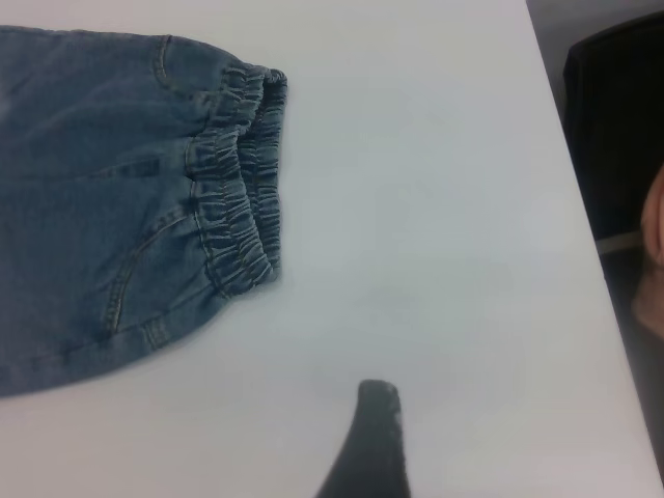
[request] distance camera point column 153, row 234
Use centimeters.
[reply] 49.0
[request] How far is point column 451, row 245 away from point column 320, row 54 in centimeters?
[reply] 24.4
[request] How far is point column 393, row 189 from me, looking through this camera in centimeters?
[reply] 51.8
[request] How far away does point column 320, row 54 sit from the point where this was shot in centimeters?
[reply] 60.9
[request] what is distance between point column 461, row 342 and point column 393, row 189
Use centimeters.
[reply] 14.2
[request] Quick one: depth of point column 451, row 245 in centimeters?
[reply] 48.8
